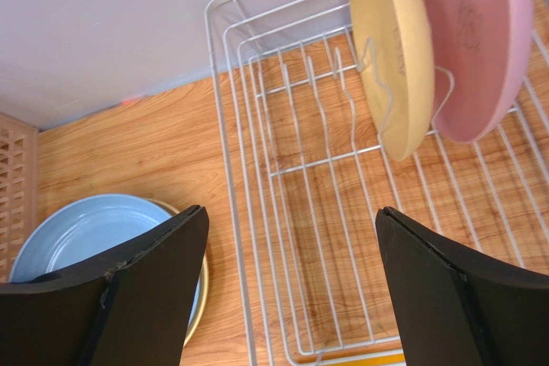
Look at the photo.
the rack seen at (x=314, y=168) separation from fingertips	25.9 centimeters.
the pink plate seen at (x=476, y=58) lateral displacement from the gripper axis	Right: 15.3 centimeters.
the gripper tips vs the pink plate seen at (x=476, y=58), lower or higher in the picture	Lower.
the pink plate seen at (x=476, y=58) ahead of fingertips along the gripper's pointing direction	17.0 centimeters.
